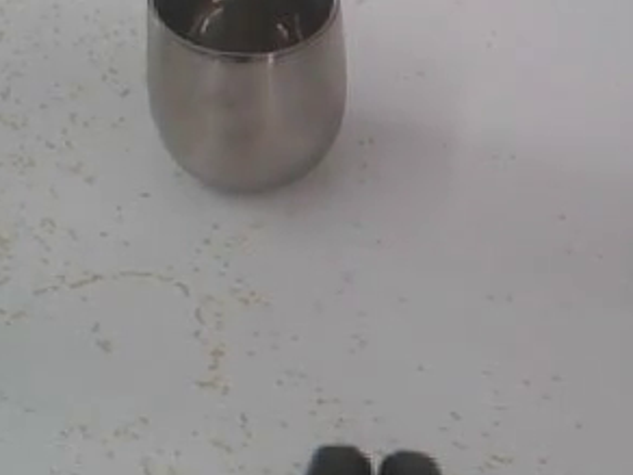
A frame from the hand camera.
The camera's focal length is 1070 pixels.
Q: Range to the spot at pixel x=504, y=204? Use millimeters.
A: 415 millimeters
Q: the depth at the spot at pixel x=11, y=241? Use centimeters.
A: 40.0 centimeters
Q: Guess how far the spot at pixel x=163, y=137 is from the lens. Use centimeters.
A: 40.2 centimeters
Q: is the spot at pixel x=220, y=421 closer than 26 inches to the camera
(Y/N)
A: Y
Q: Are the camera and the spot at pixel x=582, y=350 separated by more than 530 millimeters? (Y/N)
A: N
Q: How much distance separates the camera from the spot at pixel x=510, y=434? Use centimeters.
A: 35.0 centimeters
